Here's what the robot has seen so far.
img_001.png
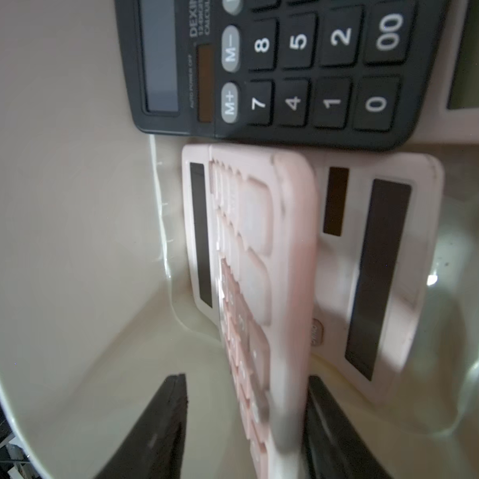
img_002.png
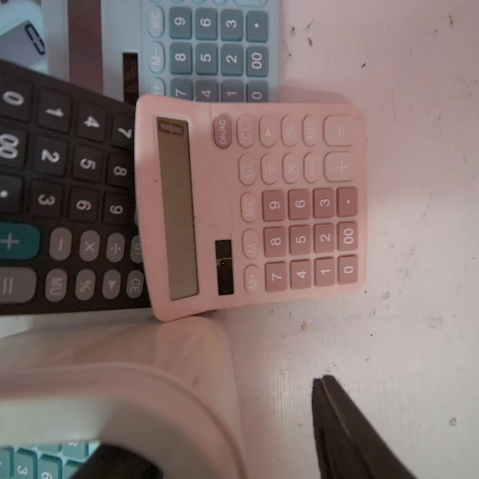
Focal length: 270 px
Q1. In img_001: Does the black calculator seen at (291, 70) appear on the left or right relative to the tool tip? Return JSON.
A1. {"answer": "right"}

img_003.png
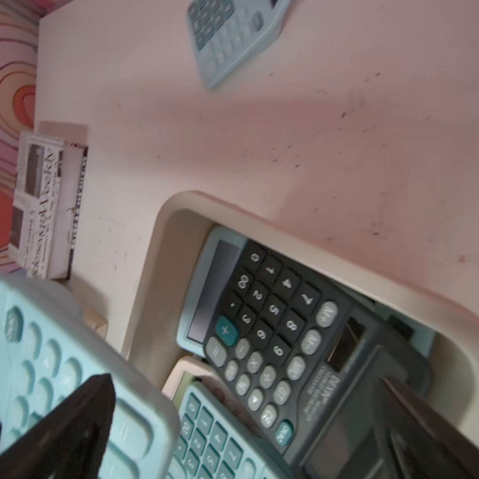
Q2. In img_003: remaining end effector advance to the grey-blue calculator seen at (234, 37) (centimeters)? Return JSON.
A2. {"answer_cm": 32.5}

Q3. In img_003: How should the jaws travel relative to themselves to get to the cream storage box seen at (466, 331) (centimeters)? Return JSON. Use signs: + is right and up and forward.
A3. {"right_cm": 9.2, "up_cm": 0.4, "forward_cm": 2.4}

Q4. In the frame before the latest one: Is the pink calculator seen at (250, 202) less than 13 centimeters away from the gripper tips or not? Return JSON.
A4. {"answer": true}

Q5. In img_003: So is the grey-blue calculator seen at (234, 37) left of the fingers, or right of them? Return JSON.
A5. {"answer": "left"}

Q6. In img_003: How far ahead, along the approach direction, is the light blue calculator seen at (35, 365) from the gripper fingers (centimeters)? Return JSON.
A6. {"answer_cm": 2.9}

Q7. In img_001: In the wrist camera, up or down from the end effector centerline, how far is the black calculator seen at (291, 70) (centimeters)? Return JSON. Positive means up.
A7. {"up_cm": 9.7}

